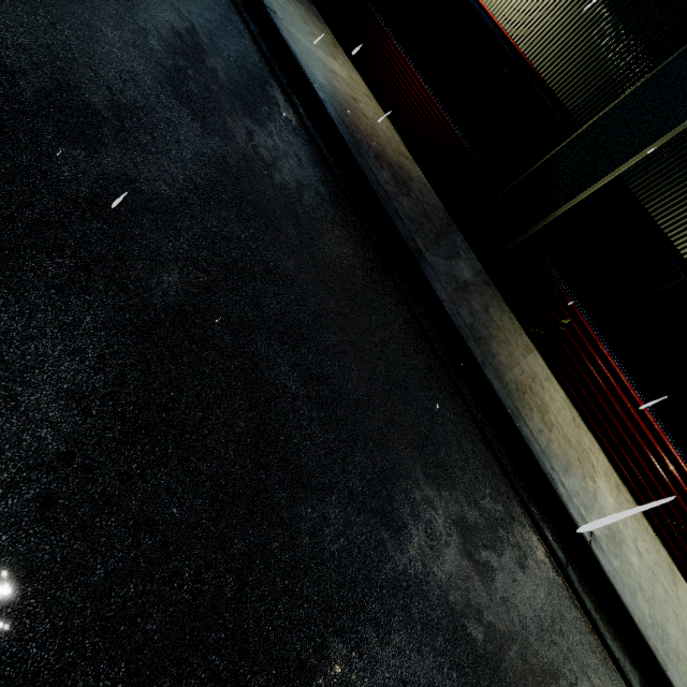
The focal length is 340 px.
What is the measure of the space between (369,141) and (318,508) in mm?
5940

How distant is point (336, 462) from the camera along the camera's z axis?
8.18ft

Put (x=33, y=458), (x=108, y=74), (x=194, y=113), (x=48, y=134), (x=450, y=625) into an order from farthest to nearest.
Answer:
(x=194, y=113)
(x=108, y=74)
(x=450, y=625)
(x=48, y=134)
(x=33, y=458)

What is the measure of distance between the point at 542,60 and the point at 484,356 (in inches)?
230

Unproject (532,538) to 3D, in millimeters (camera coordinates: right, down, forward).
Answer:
(2063, 2121, 3740)

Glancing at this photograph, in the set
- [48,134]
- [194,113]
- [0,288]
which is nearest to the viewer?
[0,288]

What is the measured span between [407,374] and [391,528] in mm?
1580

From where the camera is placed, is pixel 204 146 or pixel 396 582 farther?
pixel 204 146

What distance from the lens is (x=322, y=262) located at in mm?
3639

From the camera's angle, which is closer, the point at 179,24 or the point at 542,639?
the point at 542,639

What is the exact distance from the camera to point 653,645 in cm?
374

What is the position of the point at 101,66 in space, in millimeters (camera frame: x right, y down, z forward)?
(-2023, -2319, 2871)

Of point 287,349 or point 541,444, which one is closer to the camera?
point 287,349

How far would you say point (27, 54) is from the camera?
95.9 inches

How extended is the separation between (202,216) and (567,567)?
513 centimetres

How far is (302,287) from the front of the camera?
321cm

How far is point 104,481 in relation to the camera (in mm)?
1573

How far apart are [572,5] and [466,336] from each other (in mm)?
6296

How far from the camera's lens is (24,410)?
1.51 meters

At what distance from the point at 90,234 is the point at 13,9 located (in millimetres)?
2077

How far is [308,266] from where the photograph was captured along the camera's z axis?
343 cm

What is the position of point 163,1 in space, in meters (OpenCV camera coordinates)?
(-2.15, -4.08, 4.10)

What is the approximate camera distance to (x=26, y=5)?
104 inches
